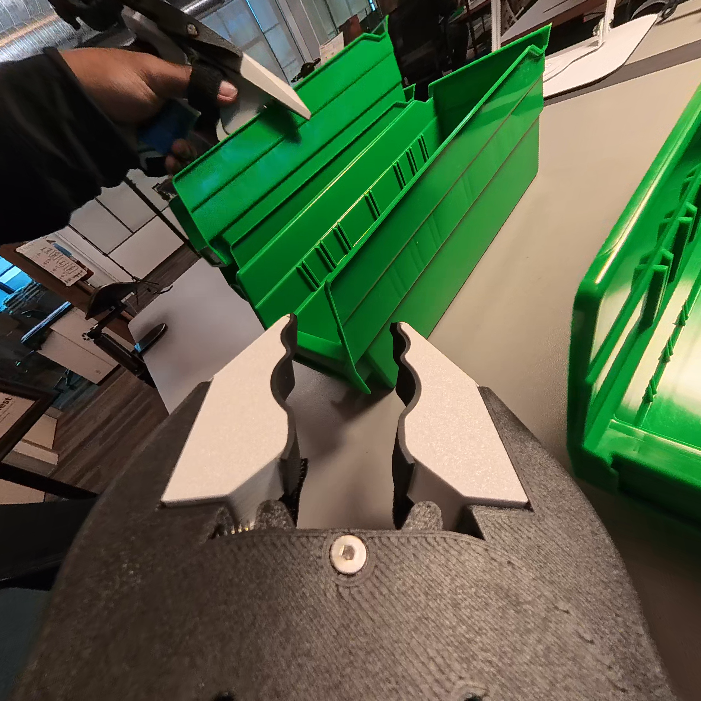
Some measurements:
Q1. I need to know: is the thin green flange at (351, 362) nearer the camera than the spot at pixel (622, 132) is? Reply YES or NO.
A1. YES

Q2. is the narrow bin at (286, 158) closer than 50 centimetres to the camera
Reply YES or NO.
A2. YES

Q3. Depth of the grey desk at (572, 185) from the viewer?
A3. 25.4 centimetres

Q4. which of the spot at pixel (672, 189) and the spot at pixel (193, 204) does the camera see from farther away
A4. the spot at pixel (193, 204)

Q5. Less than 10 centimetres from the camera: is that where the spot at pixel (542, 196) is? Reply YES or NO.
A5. NO

